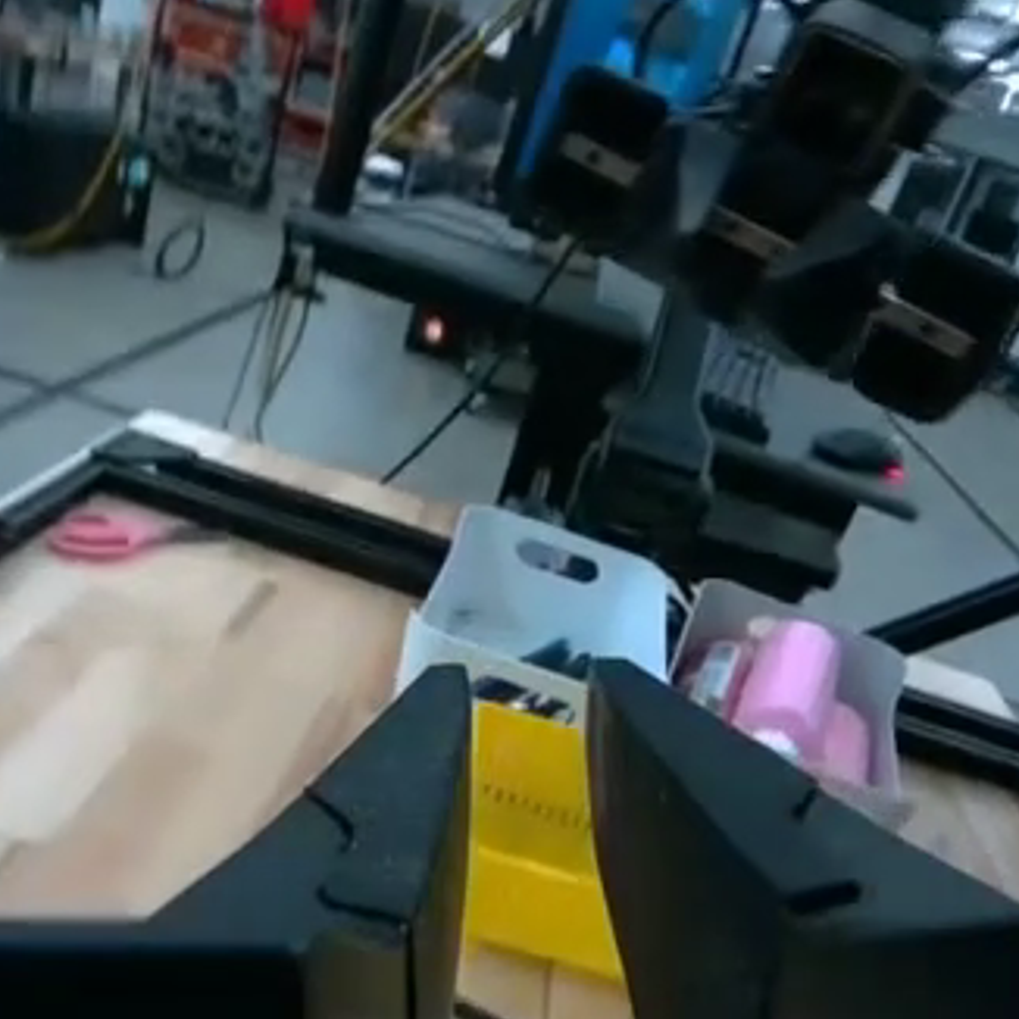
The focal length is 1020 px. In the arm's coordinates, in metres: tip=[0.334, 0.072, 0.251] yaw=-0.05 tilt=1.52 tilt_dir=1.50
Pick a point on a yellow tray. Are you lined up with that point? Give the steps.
Yellow tray: at (536, 911)
Spot straight below the gripper: below the picture
Offset right in the picture ≈ 0.093 m
Offset up in the picture ≈ 0.230 m
Picture right, in the arm's axes = (cos(yaw), sin(yaw)) = (cos(-0.05), sin(-0.05)) = (0.999, -0.050)
Picture up, in the arm's axes = (-sin(yaw), cos(yaw)) = (0.050, 0.999)
Move = offset right × picture right + offset up × picture up = 0.093 × (0.999, -0.050) + 0.230 × (0.050, 0.999) = (0.104, 0.225) m
New position = tip + move = (0.334, 0.072) + (0.104, 0.225) = (0.438, 0.297) m
Distance to move = √(0.104² + 0.225²) = 0.248 m
Lined up (within 0.02 m)? 0.248 ≥ 0.02, so no
